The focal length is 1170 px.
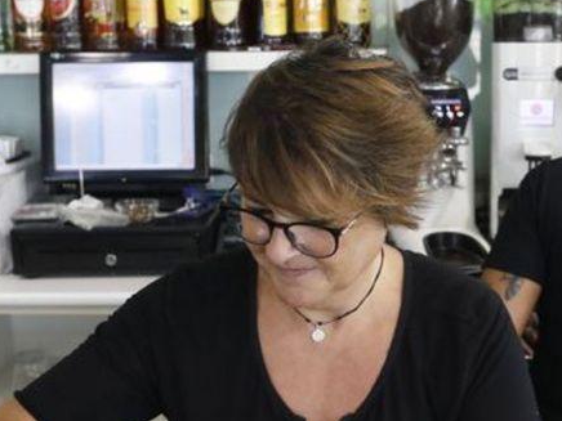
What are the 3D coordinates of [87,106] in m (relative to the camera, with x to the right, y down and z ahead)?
(-0.49, -0.27, 3.12)

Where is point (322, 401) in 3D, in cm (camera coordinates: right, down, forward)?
(5, 24, 146)

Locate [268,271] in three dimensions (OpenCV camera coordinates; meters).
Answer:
(-0.01, 0.07, 1.37)

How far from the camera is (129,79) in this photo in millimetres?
3085

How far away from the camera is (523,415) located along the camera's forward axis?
56.2 inches

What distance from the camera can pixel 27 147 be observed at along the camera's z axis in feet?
11.2

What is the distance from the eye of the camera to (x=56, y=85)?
309 cm

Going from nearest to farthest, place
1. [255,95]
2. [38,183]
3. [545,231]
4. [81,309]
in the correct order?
[255,95], [545,231], [81,309], [38,183]

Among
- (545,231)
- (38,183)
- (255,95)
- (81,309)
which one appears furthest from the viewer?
(38,183)

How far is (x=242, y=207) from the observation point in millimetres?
1346

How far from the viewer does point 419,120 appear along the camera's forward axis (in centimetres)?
136

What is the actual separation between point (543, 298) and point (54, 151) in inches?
62.3

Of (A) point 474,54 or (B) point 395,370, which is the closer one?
(B) point 395,370

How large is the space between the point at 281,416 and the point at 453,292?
267 millimetres

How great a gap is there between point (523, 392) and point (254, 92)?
50 centimetres

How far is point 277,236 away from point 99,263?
1.65 meters

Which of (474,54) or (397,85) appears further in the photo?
(474,54)

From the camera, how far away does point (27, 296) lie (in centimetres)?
279

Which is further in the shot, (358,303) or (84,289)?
(84,289)

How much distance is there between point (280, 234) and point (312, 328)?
8.1 inches

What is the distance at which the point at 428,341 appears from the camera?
4.73 ft

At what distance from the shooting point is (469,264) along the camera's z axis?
106 inches

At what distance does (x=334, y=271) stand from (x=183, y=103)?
1.78 m
